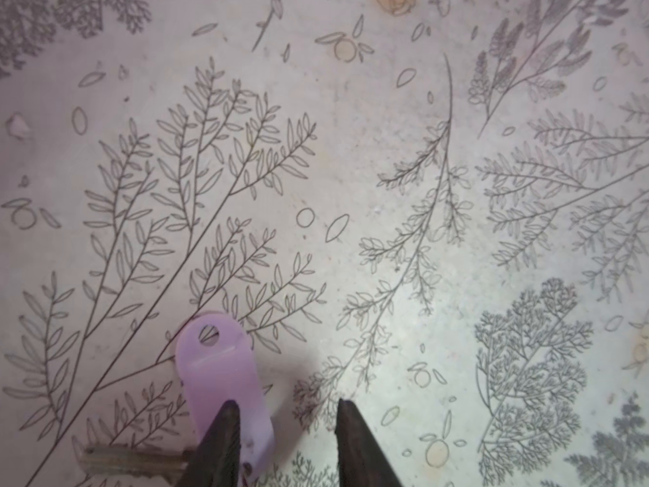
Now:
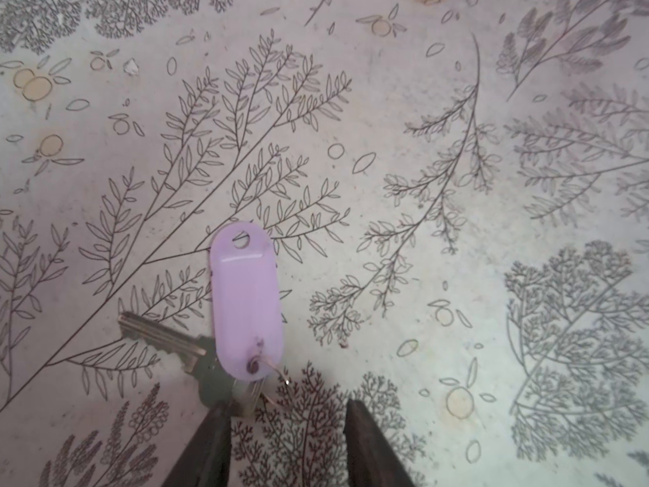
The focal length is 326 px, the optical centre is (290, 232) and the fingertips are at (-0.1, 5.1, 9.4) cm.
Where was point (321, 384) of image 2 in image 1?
[312, 470]
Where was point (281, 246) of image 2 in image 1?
[256, 338]
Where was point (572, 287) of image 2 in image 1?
[529, 327]
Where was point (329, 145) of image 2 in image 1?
[297, 211]
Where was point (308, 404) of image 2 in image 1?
out of view
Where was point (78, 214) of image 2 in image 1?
out of view
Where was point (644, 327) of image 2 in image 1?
[583, 351]
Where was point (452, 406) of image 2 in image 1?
[431, 458]
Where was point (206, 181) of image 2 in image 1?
[155, 276]
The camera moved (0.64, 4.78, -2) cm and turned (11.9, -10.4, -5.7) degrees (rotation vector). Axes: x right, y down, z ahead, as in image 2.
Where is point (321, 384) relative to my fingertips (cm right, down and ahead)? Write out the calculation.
Match in image 1: (312, 470)
Lens distortion: small
Without the rotation = (312, 470) rotated by (-11.9, 10.4, 5.7) degrees = (350, 608)
Parallax in y = 608 - 384 = 224 px
Pixels from centre = 608 - 232 = 376 px
Depth = (focal length × move down - pixels from centre × move ahead) / parallax = (326 × 4.78 - 376 × (-2)) / 224 = (1558.28 - (-752)) / 224 = 2310.28 / 224 = 10.3 cm
Right of the camera ≈ 1.0 cm
Down from the camera ≈ 4.5 cm
Offset = (right, down, depth) - fingertips = (1.0, 4.5, 10.3) - (-0.1, 5.1, 9.4) = (1.1, -0.6, 0.9) cm
Between the fingers? maybe
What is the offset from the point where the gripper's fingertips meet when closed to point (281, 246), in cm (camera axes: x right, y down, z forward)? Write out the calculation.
Match in image 1: (256, 338)
Lens distortion: small
Without the rotation = (256, 338) rotated by (-11.9, 10.4, 5.7) degrees = (300, 417)
Parallax in y = 417 - 246 = 171 px
Pixels from centre = 417 - 232 = 185 px
Depth = (focal length × move down - pixels from centre × move ahead) / parallax = (326 × 4.78 - 185 × (-2)) / 171 = (1558.28 - (-370)) / 171 = 1928.28 / 171 = 11.3 cm
Right of the camera = (x - centre x) × depth / focal length = (281 - 290) × 11.3 / 326 = -0.3 cm
Down from the camera = (y - centre y) × depth / focal length = (246 - 232) × 11.3 / 326 = 0.5 cm
Offset = (right, down, depth) - fingertips = (-0.3, 0.5, 11.3) - (-0.1, 5.1, 9.4) = (-0.2, -4.6, 1.9) cm
Between the fingers? no
